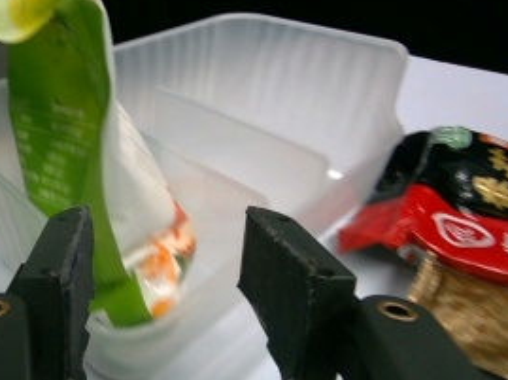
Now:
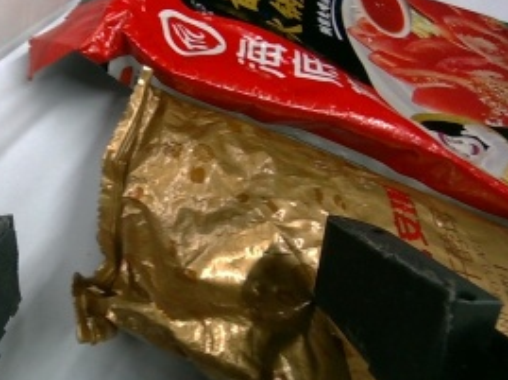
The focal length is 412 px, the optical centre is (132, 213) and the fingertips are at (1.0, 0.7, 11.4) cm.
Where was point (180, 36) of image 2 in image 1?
[452, 232]
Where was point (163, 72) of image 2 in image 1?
[441, 257]
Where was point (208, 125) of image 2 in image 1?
[484, 294]
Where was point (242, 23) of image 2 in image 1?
[506, 222]
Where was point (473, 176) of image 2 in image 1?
out of view
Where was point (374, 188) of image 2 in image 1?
out of view
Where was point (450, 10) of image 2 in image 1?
out of view
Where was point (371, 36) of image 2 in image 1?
out of view
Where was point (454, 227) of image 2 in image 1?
out of view
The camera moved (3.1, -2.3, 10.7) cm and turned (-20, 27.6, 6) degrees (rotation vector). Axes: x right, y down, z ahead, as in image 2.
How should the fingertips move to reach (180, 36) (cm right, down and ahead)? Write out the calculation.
Match in image 1: (452, 232)
Lens distortion: small
Without the rotation = (452, 232) rotated by (20, -27.6, -6) degrees = (207, 74)
Shift in y = 74 - 36 = 38 px
Pixels from centre = 74 - 213 = -139 px
Depth = (focal length · move down - pixels from centre · move ahead) / shift = (412 · (-2.3) - (-139) · 10.7) / 38 = (-947.6 - (-1487.3)) / 38 = 539.7 / 38 = 14.2 cm
Right of the camera = (x - centre x) · depth / focal length = (180 - 132) · 14.2 / 412 = 1.7 cm
Down from the camera = (y - centre y) · depth / focal length = (36 - 213) · 14.2 / 412 = -6.1 cm
Offset = (right, down, depth) - fingertips = (1.7, -6.1, 14.2) - (1.0, 0.7, 11.4) = (0.7, -6.8, 2.8) cm
If I closed now, would that point be between the fingertips? no
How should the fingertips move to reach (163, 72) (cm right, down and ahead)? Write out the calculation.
Match in image 1: (441, 257)
Lens distortion: small, but there's too little parallax to triangulate reliably
Depth ≈ 13.1 cm
Right of the camera = (x - centre x) · depth / focal length = (163 - 132) · 13.1 / 412 = 1.0 cm
Down from the camera = (y - centre y) · depth / focal length = (72 - 213) · 13.1 / 412 = -4.5 cm
Offset = (right, down, depth) - fingertips = (1.0, -4.5, 13.1) - (1.0, 0.7, 11.4) = (0.0, -5.2, 1.7) cm
If I closed now, would that point be between the fingertips? no
